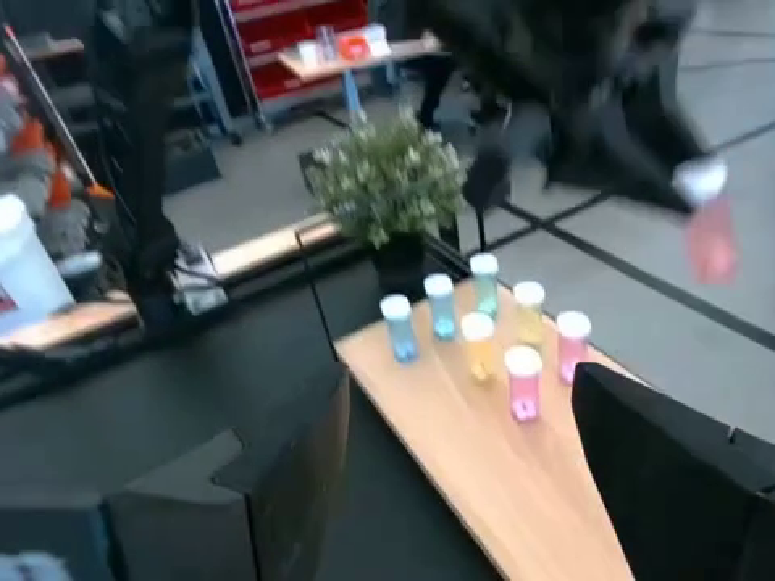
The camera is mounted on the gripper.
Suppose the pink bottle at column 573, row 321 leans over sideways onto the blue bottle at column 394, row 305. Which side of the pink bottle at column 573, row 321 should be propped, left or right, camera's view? left
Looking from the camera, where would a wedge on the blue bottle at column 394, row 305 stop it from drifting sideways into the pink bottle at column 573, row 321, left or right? right
